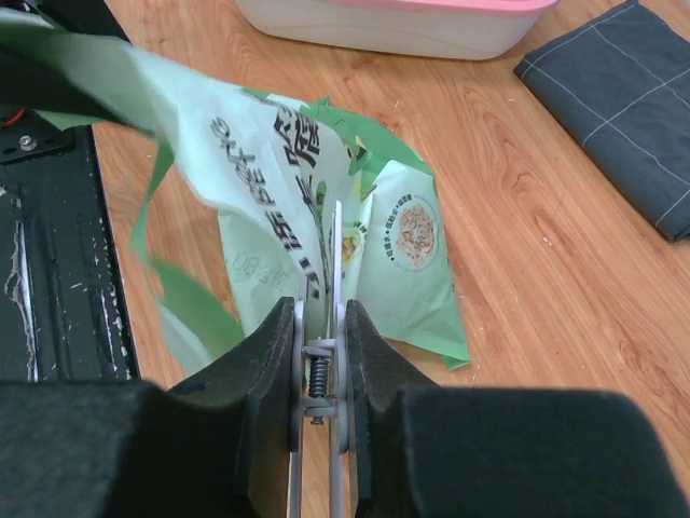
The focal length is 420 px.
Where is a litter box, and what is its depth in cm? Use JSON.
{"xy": [458, 29], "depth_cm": 40.5}
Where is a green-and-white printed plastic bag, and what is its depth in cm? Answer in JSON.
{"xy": [266, 159], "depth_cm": 15.2}
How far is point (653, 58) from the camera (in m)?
0.432
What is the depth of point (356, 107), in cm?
42.3
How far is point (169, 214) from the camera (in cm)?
36.5
